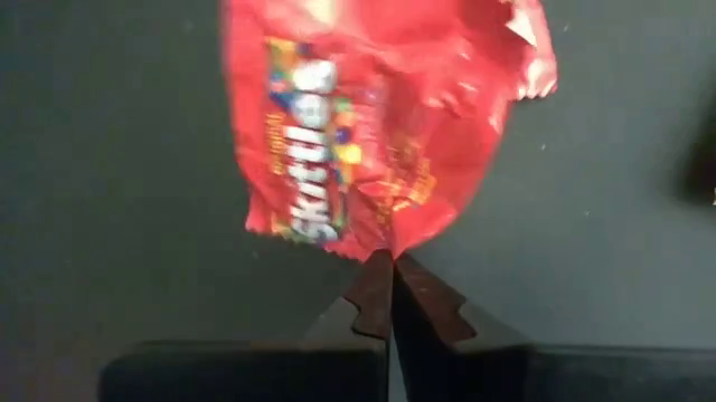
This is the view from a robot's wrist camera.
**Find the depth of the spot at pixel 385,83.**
Approximately 11.8 centimetres.

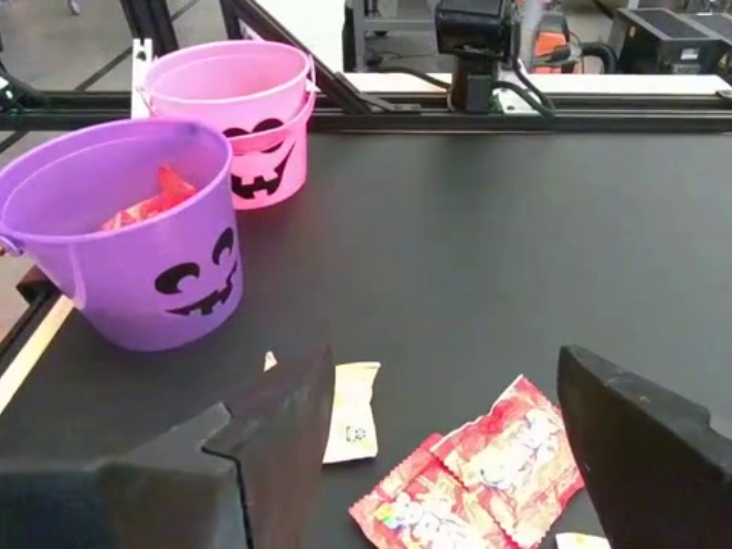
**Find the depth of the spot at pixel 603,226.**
Approximately 43.6 centimetres.

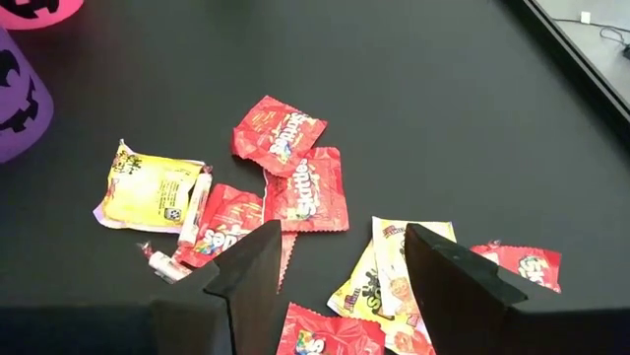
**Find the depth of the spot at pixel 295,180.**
Approximately 27.8 centimetres.

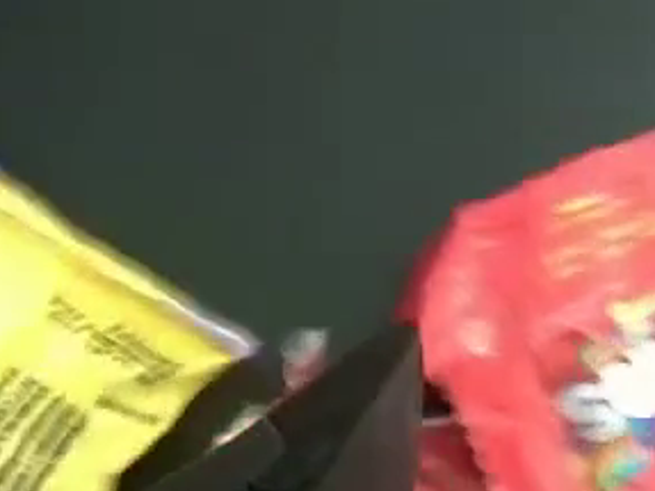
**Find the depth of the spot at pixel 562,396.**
Approximately 12.7 centimetres.

